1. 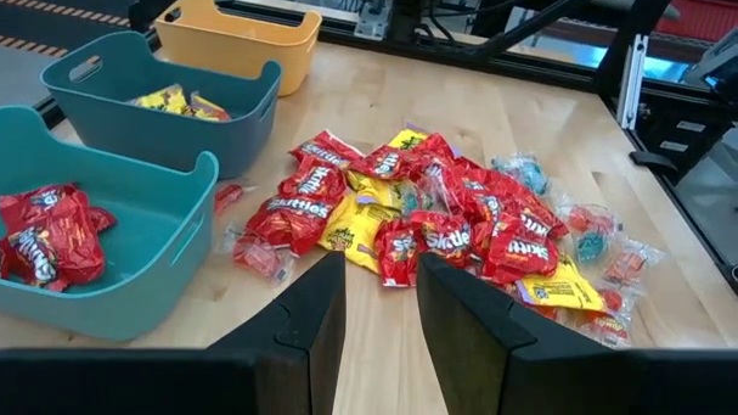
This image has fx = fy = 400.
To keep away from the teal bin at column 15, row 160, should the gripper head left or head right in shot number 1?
right
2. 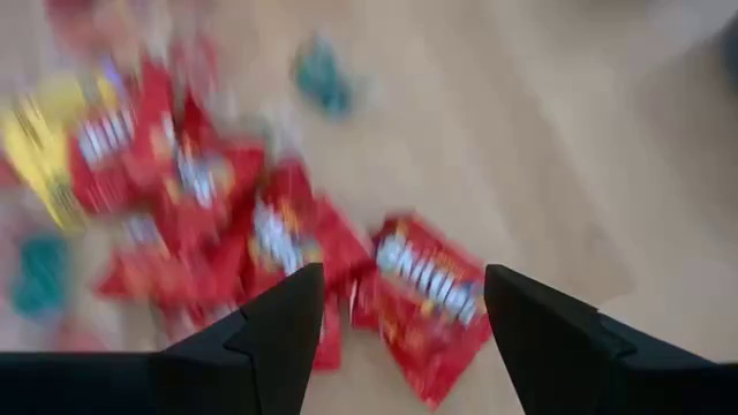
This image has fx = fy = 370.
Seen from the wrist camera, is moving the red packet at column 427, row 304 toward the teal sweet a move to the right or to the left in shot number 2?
left
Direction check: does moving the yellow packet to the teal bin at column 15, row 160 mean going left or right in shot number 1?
left
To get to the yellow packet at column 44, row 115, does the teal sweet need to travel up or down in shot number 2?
up
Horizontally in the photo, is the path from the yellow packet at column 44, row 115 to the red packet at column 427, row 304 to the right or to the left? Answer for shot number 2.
right
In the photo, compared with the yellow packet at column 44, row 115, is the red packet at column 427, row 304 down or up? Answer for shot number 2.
down
